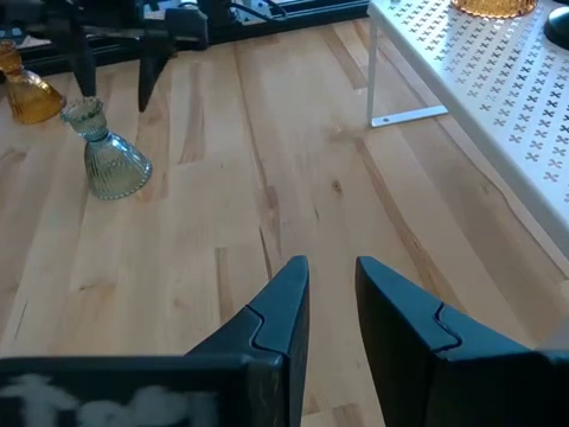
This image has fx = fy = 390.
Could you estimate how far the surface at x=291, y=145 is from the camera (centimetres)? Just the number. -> 44.4
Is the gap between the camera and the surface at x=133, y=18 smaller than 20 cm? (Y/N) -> N
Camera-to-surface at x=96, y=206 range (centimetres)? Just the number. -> 41.5
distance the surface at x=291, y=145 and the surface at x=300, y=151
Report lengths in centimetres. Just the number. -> 1.6
